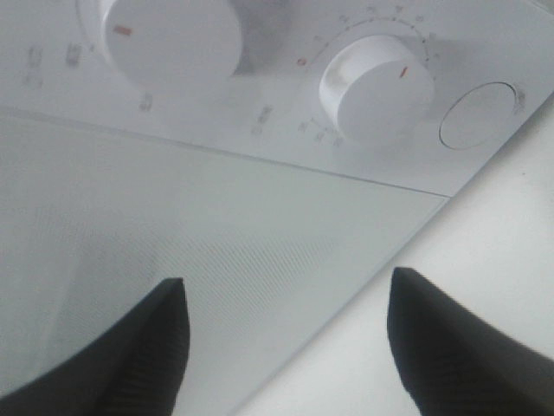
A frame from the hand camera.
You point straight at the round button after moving 89 mm right and 36 mm up.
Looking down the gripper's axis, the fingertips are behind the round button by 83 mm.
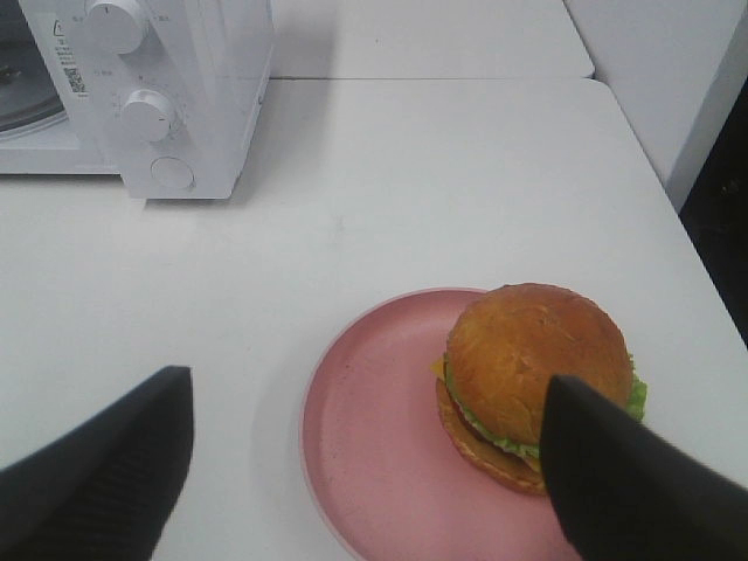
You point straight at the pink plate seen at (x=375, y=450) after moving 5 mm right and 170 mm down.
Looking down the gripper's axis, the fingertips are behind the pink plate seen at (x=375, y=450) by 197 mm.
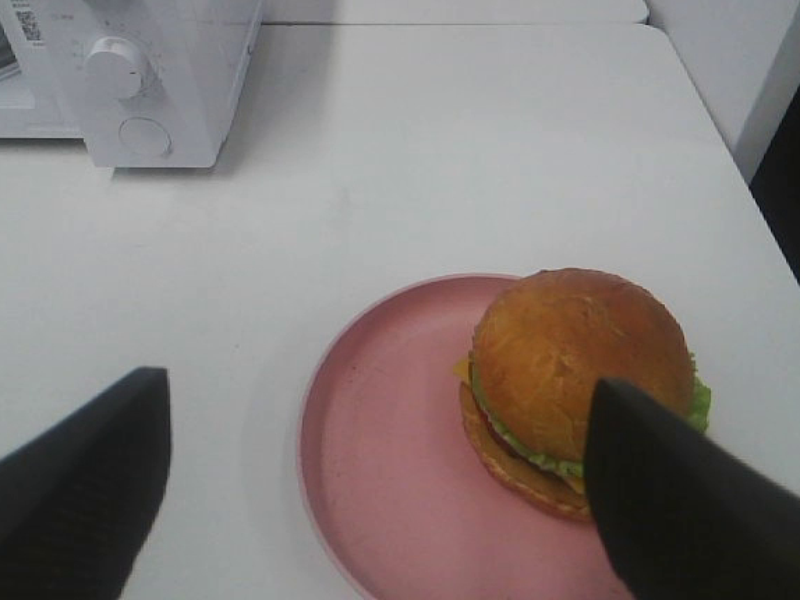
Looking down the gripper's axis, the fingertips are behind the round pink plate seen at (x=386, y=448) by 207 mm.
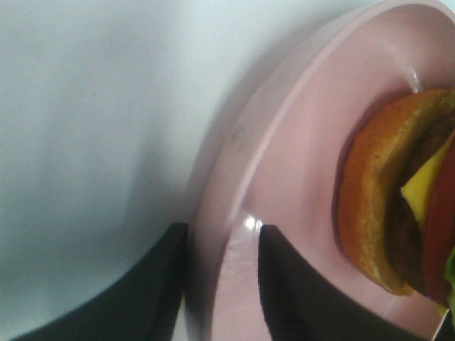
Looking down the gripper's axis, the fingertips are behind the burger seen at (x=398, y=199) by 35 mm.
